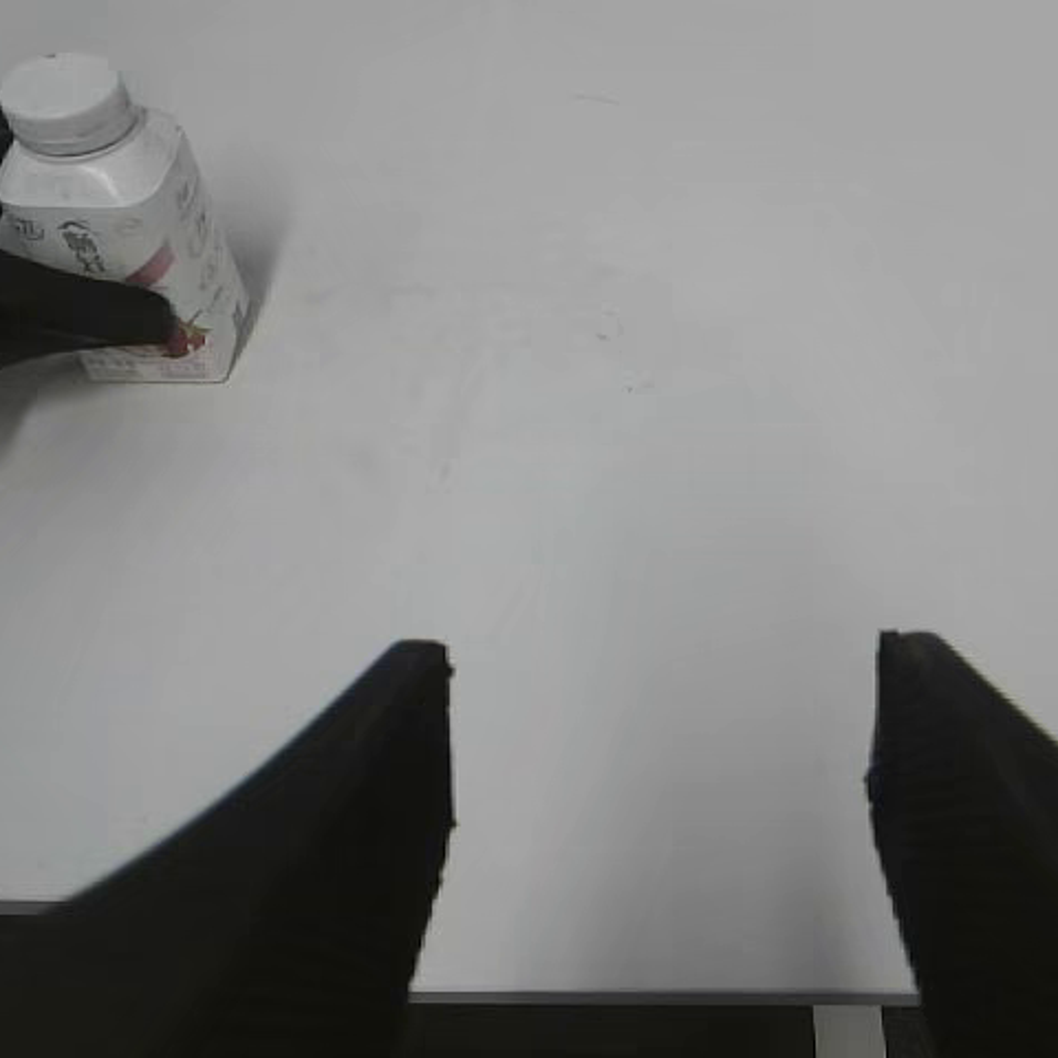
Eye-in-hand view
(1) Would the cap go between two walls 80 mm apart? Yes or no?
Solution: Yes.
